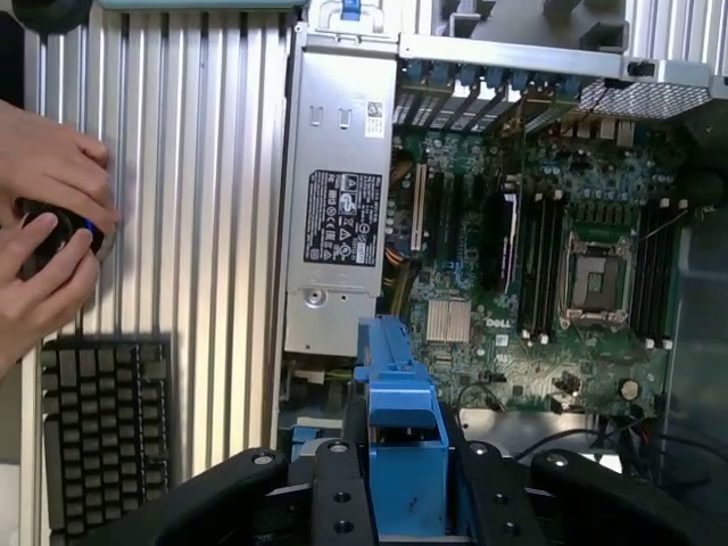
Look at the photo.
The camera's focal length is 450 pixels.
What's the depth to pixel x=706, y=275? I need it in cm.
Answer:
44.3 cm
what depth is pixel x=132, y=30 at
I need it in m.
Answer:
0.461 m
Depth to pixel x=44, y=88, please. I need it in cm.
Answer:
46.0 cm
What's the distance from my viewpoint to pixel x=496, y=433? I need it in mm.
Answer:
493 mm
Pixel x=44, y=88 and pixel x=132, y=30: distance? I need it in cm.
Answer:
10.9 cm
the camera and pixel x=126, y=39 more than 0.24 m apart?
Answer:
yep
